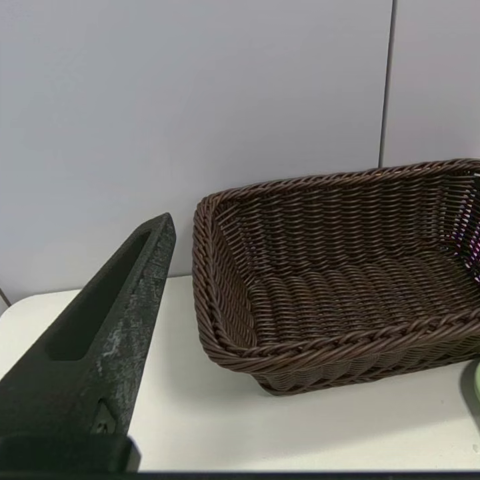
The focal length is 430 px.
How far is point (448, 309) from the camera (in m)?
0.408
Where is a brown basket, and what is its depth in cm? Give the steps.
Location: (351, 294)
Opposite edges: (380, 168), (413, 370)
Apparent span = √((413 − 380)² + (370 − 168)²) = 205 px
True span ≈ 18.8 cm
Distance = focal length × true span / apparent span = 430 × 18.8 / 205 = 39.4 cm
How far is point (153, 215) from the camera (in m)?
0.421
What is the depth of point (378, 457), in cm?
31.3
